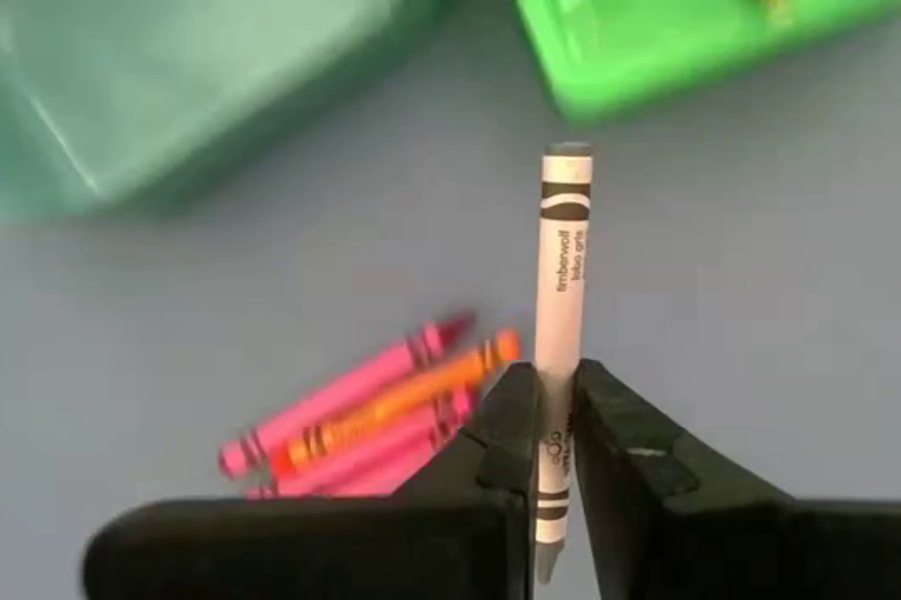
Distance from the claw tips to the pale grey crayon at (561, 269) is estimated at 1.1 inches.
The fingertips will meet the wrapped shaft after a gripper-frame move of 0.1 inches left, 0.4 inches up and 0.3 inches back.
